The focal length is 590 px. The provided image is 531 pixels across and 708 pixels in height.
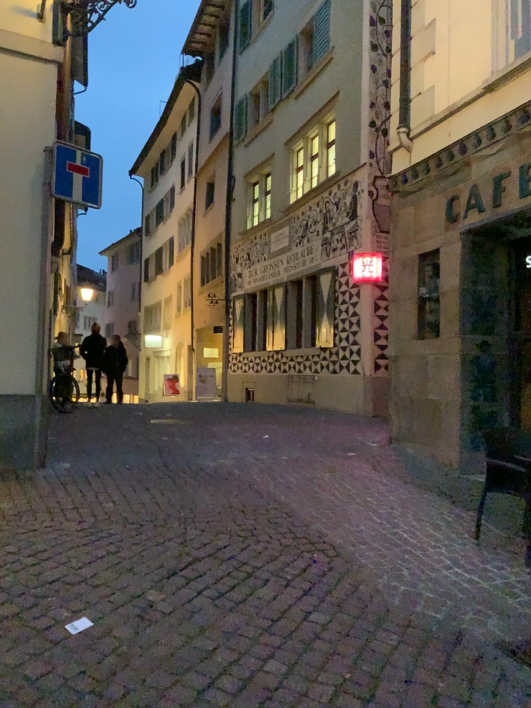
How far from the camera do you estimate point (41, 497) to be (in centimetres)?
441

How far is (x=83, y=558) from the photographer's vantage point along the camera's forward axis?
3314 mm

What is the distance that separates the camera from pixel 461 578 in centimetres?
350

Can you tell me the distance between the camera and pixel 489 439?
4.07 metres

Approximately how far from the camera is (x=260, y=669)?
2406 mm

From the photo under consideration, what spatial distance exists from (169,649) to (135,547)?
116 cm

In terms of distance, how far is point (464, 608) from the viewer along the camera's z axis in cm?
311

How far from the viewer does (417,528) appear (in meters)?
4.31

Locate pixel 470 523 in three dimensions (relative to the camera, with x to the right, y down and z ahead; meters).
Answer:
(1.56, 1.33, 4.45)

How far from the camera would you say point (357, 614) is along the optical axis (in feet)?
9.74

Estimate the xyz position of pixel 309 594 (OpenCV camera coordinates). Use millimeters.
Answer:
(243, 1332, 3152)

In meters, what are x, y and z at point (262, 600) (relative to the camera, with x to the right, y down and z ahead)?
(-0.01, 1.31, 3.03)

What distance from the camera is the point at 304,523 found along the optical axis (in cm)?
435

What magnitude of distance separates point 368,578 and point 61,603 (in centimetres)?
170
